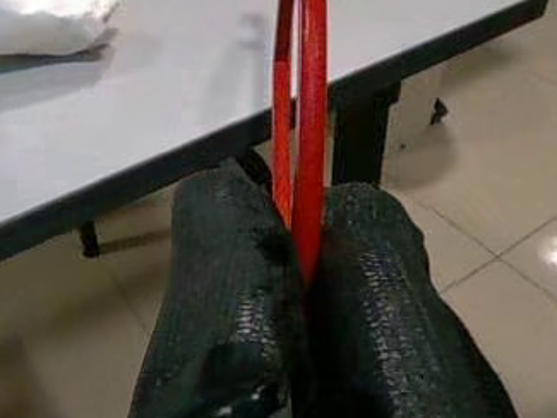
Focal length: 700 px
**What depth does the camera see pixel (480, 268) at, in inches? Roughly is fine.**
I'd estimate 45 inches.

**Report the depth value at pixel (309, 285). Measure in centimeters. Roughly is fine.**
Somewhere near 8 centimeters.

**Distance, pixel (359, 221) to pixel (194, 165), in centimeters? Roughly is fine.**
That's roughly 20 centimeters.

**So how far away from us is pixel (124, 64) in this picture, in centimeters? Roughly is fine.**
Looks like 31 centimeters.

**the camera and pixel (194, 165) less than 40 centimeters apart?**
Yep.

